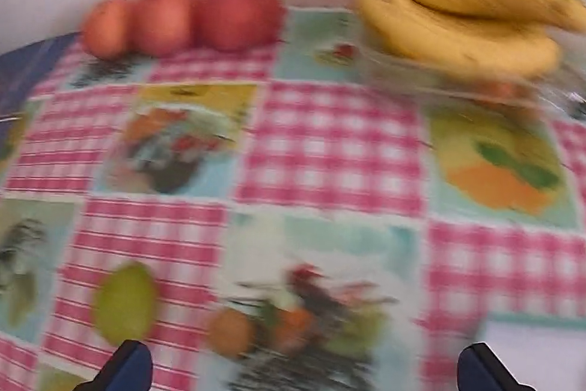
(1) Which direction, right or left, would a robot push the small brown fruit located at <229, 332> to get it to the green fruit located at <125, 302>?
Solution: left
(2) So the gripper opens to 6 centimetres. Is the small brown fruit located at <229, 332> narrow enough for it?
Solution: yes
